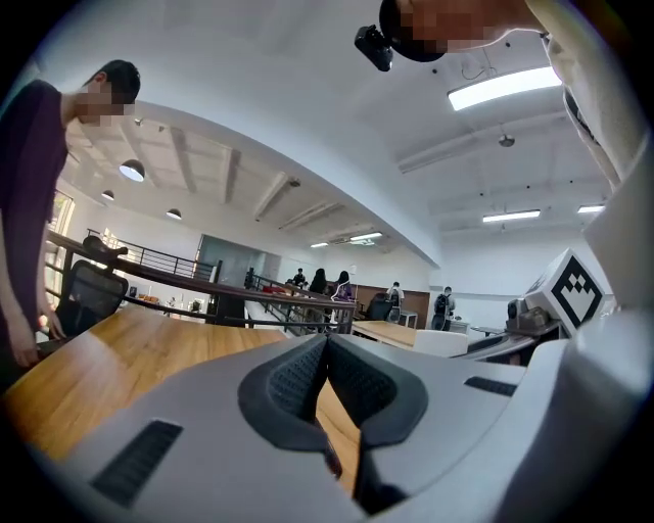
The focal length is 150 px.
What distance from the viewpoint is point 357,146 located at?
1.971 meters

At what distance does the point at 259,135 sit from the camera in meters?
1.119

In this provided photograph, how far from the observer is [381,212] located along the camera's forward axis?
7.135ft

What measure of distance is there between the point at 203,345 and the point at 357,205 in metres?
2.065

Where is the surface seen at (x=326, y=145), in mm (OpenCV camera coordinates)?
(-9, -1389, 1615)

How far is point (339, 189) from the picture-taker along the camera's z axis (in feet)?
5.625

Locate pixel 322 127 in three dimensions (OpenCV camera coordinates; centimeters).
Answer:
(-6.1, -168.1, 159.0)

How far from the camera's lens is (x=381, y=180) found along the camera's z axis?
2283 mm

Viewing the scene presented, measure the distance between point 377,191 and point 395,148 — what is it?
4.112 feet

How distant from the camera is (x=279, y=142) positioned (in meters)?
1.246

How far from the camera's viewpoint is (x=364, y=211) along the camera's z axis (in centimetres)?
208.7

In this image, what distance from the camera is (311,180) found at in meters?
1.610

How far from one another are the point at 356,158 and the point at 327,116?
0.711 m

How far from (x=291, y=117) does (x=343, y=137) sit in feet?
2.626

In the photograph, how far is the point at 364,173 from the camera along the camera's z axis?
2.011 meters

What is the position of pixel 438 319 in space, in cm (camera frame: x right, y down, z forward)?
(294.3, 155.5, 342.1)
